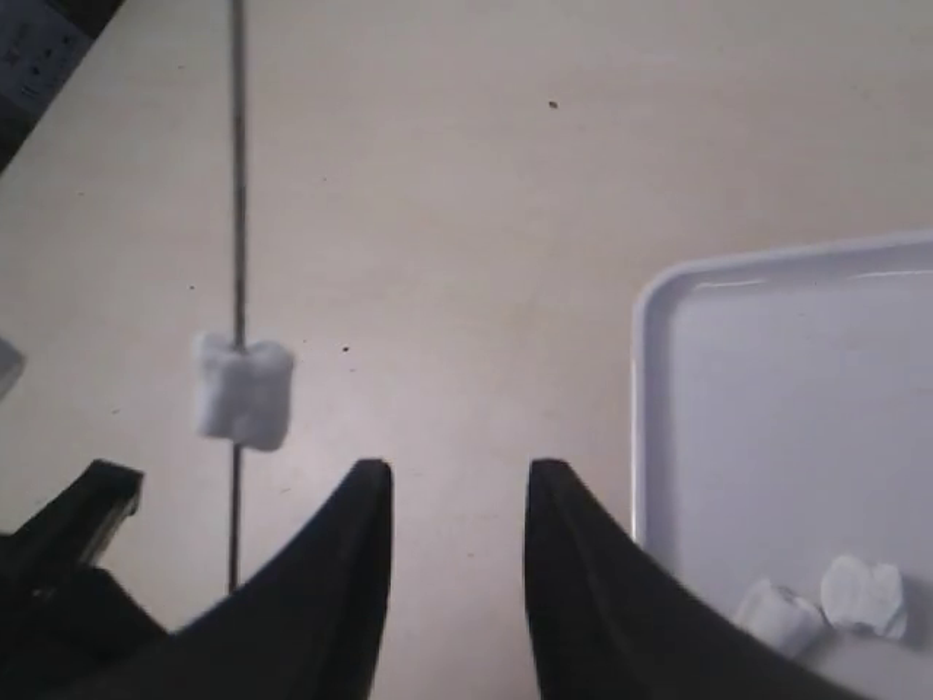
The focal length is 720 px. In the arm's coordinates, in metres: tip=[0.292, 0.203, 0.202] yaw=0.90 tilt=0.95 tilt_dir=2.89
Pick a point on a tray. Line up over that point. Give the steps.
Tray: pixel (782, 365)
Going straight down, the gripper lands at: (719, 624)
Error right in the picture ≈ 0.043 m
Error up in the picture ≈ 0.108 m
Picture right, in the arm's axes = (cos(yaw), sin(yaw)) = (cos(0.90), sin(0.90)) = (0.622, 0.783)
Picture up, in the arm's axes = (-sin(yaw), cos(yaw)) = (-0.783, 0.622)
Move = error right × picture right + error up × picture up = 0.043 × (0.622, 0.783) + 0.108 × (-0.783, 0.622) = (-0.058, 0.101) m
Target = tip + move = (0.292, 0.203) + (-0.058, 0.101) = (0.234, 0.304) m
Distance to move = √((-0.058)² + 0.101²) = 0.116 m
Lined up before moving (within 0.02 m)? 0.116 ≥ 0.02, so no
